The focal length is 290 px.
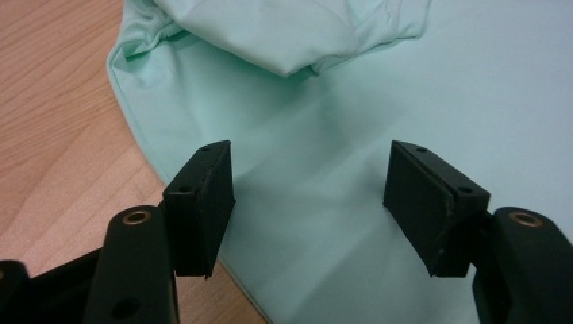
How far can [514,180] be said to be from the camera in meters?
0.096

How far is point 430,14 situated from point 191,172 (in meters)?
0.133

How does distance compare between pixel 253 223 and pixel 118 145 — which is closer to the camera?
pixel 253 223

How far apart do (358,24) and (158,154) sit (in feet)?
0.328

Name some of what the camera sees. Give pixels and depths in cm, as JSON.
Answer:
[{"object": "shirt", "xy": [407, 101], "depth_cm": 10.8}]

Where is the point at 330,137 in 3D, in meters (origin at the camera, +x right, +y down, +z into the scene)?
(0.015, -0.009, 0.101)

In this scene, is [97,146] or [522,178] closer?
[522,178]

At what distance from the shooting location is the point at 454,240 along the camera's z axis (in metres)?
0.068

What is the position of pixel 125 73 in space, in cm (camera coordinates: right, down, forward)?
(-6.4, -3.5, 11.6)

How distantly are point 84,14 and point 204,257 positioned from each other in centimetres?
15.2

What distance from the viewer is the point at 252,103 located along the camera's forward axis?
10.6 centimetres

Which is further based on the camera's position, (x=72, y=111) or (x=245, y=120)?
(x=72, y=111)

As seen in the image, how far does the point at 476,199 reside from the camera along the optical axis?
64 mm

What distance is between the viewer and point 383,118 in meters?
0.105

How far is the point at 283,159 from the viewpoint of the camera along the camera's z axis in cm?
9.7

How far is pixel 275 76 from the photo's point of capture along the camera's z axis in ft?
0.371

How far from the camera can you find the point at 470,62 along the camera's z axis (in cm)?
11.9

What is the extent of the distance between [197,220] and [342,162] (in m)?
0.051
